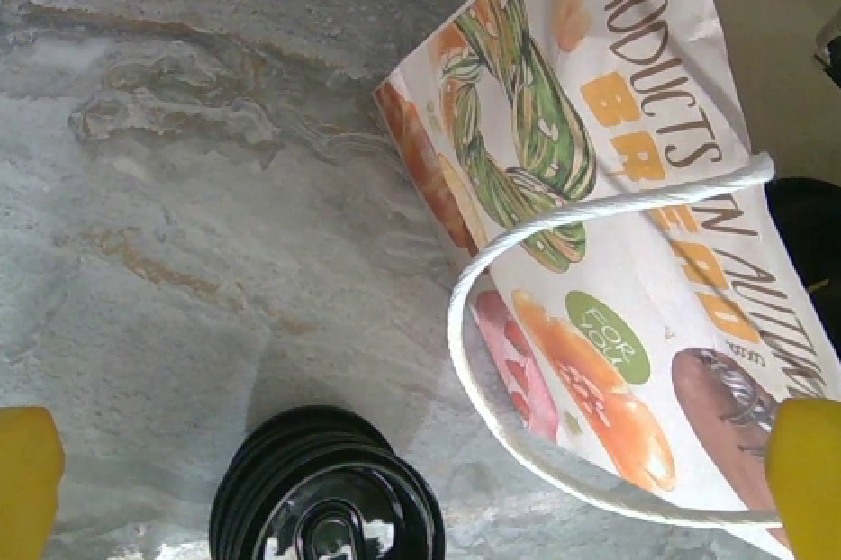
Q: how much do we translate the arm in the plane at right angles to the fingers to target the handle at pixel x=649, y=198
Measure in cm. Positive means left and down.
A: (-5.2, -0.2)
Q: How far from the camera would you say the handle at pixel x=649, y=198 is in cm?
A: 15.2
